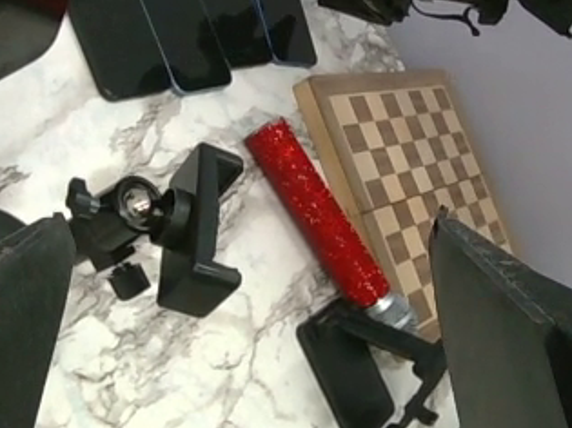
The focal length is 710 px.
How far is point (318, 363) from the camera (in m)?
0.59
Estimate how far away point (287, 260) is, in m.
0.62
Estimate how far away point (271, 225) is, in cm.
62.1
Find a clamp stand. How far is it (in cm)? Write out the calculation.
Location: (336, 338)
Edges: (306, 355), (436, 414)
Apparent size = √((436 − 306)² + (414 − 355)²) = 143 px
Actual size ≈ 12.0 cm
Distance = focal length × actual size / apparent size = 710 × 12.0 / 143 = 59.6 cm
